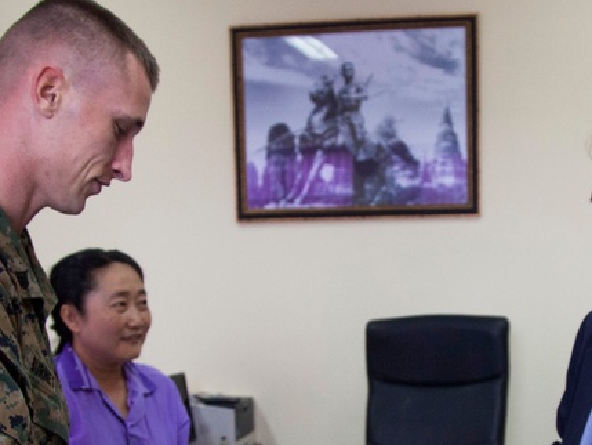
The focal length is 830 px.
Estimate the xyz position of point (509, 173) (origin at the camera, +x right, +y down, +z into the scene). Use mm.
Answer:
(906, -208, 3494)

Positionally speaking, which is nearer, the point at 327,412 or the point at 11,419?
the point at 11,419

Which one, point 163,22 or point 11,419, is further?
point 163,22

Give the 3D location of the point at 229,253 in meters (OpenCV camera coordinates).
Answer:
(-0.30, 0.14, 3.75)

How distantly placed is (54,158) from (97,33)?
20 centimetres

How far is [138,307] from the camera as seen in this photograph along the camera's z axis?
256cm

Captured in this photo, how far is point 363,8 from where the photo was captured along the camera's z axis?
11.8 ft

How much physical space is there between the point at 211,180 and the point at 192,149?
165mm

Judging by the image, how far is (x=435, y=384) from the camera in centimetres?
326

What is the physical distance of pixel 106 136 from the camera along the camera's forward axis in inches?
48.8

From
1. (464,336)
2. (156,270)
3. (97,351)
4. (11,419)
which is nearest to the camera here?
(11,419)

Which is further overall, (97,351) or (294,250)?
(294,250)

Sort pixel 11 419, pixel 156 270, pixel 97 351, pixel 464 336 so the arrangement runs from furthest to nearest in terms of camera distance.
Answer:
1. pixel 156 270
2. pixel 464 336
3. pixel 97 351
4. pixel 11 419

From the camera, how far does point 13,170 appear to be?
121cm

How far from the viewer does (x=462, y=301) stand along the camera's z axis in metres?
3.55

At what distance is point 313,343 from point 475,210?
92 centimetres

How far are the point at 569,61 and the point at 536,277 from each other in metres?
0.91

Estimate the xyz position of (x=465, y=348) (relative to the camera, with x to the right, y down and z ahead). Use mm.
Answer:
(663, 494, 3215)

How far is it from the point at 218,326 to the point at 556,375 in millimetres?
1493

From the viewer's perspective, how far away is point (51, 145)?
3.95 ft

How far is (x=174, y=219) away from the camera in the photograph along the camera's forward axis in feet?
12.5

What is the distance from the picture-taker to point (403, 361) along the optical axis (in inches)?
129

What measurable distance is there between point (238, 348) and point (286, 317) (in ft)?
0.88
